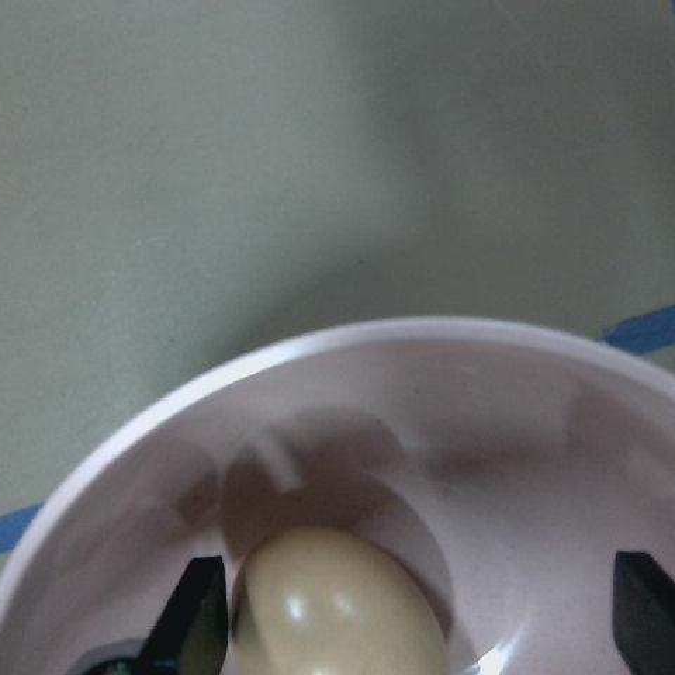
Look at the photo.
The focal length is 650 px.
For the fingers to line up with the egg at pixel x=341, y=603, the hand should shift 1.7 cm left.
